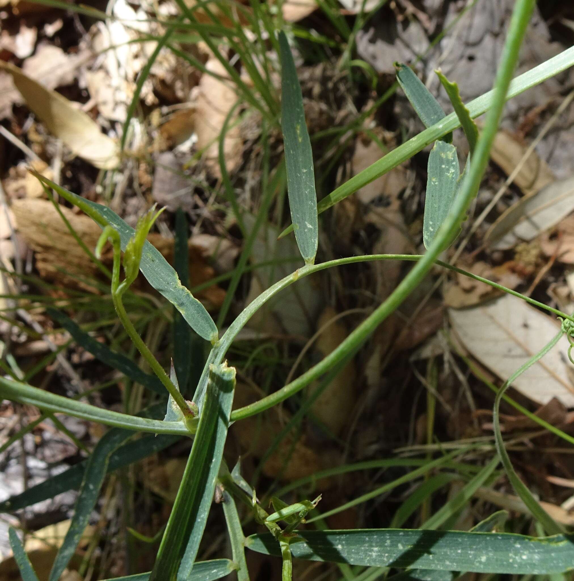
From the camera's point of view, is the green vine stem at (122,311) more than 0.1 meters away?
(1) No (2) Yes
2
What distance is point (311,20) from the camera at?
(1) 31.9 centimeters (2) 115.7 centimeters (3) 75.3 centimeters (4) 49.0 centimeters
1
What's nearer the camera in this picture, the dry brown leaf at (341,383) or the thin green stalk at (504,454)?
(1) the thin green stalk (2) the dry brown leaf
1
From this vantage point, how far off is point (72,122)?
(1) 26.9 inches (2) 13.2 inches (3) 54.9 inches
2
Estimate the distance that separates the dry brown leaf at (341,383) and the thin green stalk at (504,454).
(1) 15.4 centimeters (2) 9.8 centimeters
2
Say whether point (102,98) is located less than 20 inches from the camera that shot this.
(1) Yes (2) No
1
